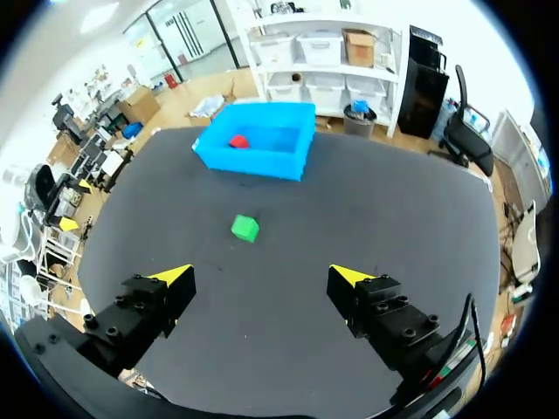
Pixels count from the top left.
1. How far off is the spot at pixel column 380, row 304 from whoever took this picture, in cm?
6.2 cm.
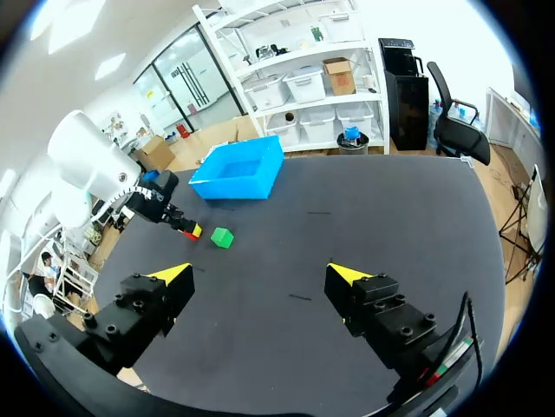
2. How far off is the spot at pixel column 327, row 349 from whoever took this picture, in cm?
17.5 cm.
